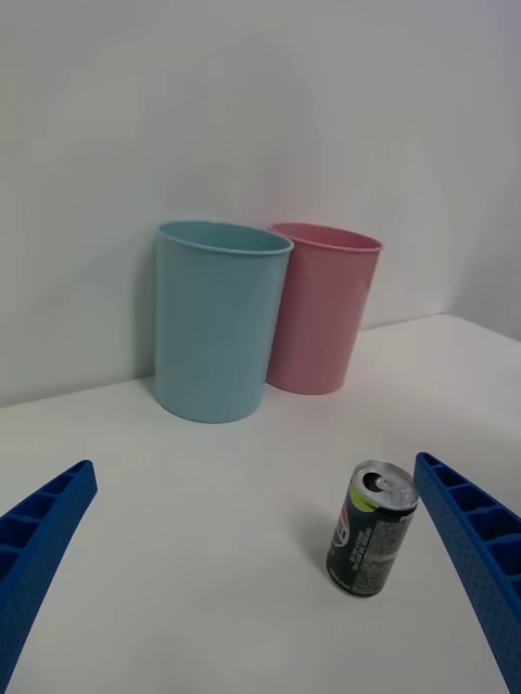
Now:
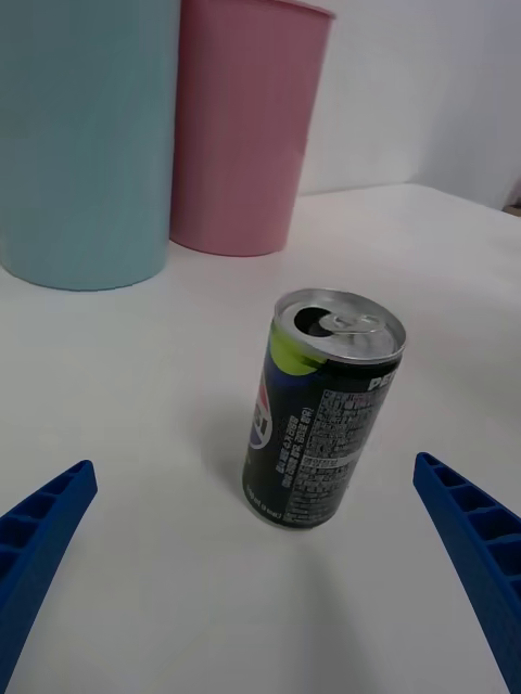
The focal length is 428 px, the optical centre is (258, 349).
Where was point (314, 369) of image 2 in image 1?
[373, 510]
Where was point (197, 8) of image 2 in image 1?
[296, 252]
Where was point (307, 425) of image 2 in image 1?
[368, 537]
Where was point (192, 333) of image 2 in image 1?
[285, 459]
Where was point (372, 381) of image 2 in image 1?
[402, 517]
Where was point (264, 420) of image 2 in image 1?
[344, 531]
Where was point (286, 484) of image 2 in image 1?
[354, 568]
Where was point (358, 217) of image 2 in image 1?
[400, 353]
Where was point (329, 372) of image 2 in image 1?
[380, 512]
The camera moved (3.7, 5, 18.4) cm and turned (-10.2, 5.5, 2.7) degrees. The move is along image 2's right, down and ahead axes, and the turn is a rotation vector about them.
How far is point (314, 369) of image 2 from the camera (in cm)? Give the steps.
Match in image 1: (373, 510)
Lens distortion: small
With the camera's turn undone = (373, 510) rotated by (10.2, -5.5, -2.7) degrees = (331, 421)
Parallax in y = 421 - 369 = 52 px
Pixels from centre = 421 - 349 = 72 px
Depth = (focal length · move down - pixels from centre · move ahead) / parallax = (428 · 5 - 72 · 18.4) / 52 = (2140 - 1324.8) / 52 = 815.2 / 52 = 15.7 cm
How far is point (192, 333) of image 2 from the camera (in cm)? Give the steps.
Match in image 1: (285, 459)
Lens distortion: small
With the camera's turn undone = (285, 459) rotated by (10.2, -5.5, -2.7) degrees = (247, 380)
Parallax in x = 247 - 192 = 55 px
Pixels from centre = 247 - 258 = -11 px
Depth = (focal length · move right - pixels from centre · move ahead) / parallax = (428 · 3.7 - (-11) · 18.4) / 55 = (1583.6 - (-202.4)) / 55 = 1786 / 55 = 32.5 cm
